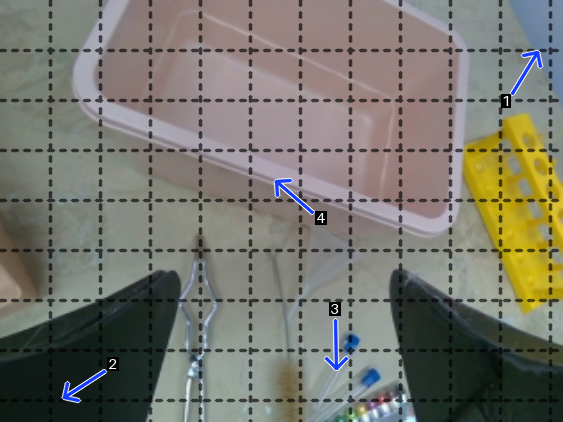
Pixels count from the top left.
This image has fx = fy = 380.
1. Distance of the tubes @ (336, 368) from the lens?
It's about 37.7cm away.
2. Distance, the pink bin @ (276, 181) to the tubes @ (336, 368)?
Best guess: 22.2cm.
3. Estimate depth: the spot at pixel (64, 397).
It's roughly 7.9cm from the lens.
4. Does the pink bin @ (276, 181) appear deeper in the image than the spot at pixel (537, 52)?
no
